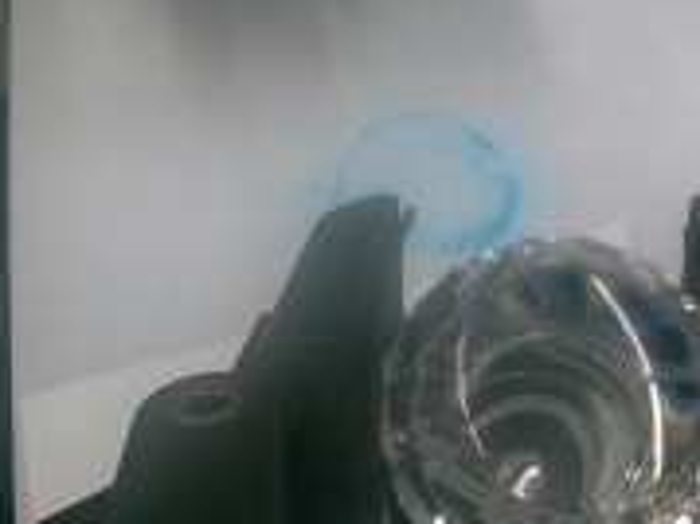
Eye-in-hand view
Q1. From the camera's point of view, how much farther is the spot at x=197, y=267 than the spot at x=322, y=338? Answer in a sentence.
A1. Taking the spot at x=322, y=338 as the reference, the spot at x=197, y=267 is farther away by 14.3 cm.

Q2. Based on this photo, what's the distance between the spot at x=357, y=475 and the round stamp at x=557, y=408? Answer in a sentence.
A2. Between the spot at x=357, y=475 and the round stamp at x=557, y=408, the distance is 1.9 cm.

Q3. Looking at this photo, is the spot at x=123, y=115 or the round stamp at x=557, y=408 farther from where the picture was taken? Answer in a sentence.
A3. In this photo, of the spot at x=123, y=115 and the round stamp at x=557, y=408, the more distant one is the spot at x=123, y=115.

Q4. Measure the straight-line distance from the spot at x=322, y=338 to the spot at x=123, y=115. Answer in a sentence.
A4. The 3D distance between the spot at x=322, y=338 and the spot at x=123, y=115 comes to 18.4 cm.

Q5. Checking: how far is the spot at x=338, y=95 from my camera right now? Answer in a sentence.
A5. The range from the camera to the spot at x=338, y=95 is 24.3 cm.

Q6. Between the spot at x=299, y=1 and the spot at x=357, y=475, which is nearer the lens? Answer in a sentence.
A6. Depth-wise, of the spot at x=357, y=475 and the spot at x=299, y=1, the nearer is the spot at x=357, y=475.

Q7. how far apart the spot at x=299, y=1 and the spot at x=197, y=267
Answer in a sentence.
A7. The Euclidean distance from the spot at x=299, y=1 to the spot at x=197, y=267 measures 9.4 cm.

Q8. How far apart, point to point, are the spot at x=338, y=95 and the spot at x=498, y=279? Answer in a sentence.
A8. A string stretched from the spot at x=338, y=95 to the spot at x=498, y=279 would measure 17.1 cm.

